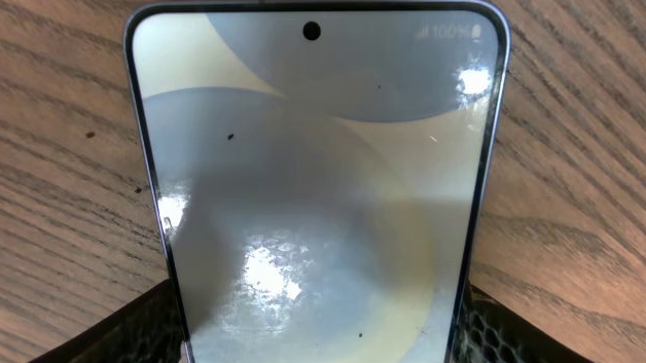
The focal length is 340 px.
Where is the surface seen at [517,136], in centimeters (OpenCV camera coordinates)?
(4.8, -1.1, 8.1)

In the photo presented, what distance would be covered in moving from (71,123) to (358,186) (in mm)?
72

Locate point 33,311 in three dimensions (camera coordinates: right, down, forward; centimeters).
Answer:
(-9.0, 4.0, 10.4)

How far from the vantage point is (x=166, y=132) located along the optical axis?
2.90 inches

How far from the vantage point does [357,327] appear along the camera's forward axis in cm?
9.1

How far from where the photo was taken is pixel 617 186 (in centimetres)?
8.5

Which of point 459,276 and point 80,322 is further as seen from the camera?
point 80,322

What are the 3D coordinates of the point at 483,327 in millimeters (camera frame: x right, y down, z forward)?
(37, 34, 77)

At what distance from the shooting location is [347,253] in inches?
3.26

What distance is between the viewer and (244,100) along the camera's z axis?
7.0cm

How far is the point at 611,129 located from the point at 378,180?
2.34 inches

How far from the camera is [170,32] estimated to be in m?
0.07

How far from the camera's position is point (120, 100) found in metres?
0.08

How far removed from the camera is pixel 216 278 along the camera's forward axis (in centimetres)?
8.7

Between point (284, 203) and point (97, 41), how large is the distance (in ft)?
0.18

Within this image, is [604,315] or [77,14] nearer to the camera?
[77,14]

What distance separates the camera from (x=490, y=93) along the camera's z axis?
0.07 m

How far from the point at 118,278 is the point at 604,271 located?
5.57 inches

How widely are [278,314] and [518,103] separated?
8.1 centimetres

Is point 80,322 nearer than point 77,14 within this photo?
No
